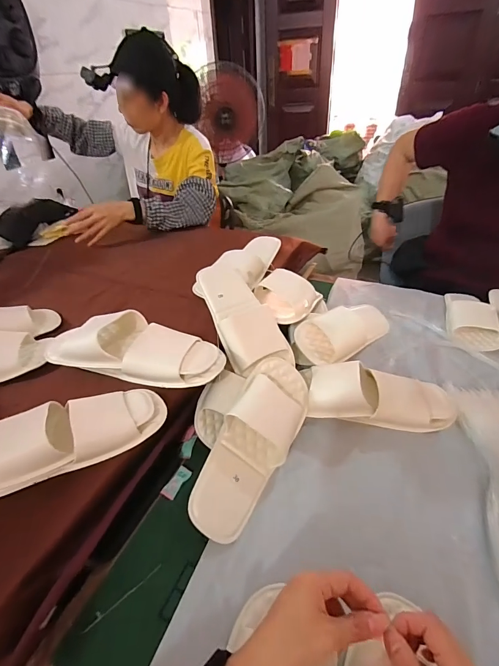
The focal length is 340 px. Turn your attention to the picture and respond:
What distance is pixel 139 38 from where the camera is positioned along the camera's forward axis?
952 mm

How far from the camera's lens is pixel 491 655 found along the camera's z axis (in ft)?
1.116

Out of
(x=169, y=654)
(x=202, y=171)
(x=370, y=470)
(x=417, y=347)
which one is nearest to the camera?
(x=169, y=654)

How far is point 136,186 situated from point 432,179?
1596 mm

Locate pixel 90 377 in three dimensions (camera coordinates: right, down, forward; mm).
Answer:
(-252, 71, 546)

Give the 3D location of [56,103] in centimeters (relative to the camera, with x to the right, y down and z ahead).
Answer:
(-122.9, -145.8, 218.4)

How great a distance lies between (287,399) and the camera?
52.9 cm

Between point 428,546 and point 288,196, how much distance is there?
58.25 inches

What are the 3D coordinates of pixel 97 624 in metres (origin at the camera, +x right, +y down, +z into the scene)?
(-0.168, 0.322, 0.379)

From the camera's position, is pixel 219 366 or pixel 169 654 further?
pixel 219 366

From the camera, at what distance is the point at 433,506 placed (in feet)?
1.502

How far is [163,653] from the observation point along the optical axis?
0.354 metres

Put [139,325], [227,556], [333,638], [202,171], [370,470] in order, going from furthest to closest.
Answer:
[202,171] > [139,325] > [370,470] > [227,556] > [333,638]

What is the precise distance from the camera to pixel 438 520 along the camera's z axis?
0.442 meters

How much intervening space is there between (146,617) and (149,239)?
2.926ft

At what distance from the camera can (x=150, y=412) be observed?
446 mm

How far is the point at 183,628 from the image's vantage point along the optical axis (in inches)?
14.54

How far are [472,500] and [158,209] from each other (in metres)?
0.946

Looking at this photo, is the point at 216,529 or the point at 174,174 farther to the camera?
the point at 174,174

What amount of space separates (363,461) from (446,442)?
0.446 ft

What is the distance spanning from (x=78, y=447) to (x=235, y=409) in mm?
204

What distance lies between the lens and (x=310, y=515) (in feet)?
1.492

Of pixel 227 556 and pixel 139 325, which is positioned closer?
pixel 227 556
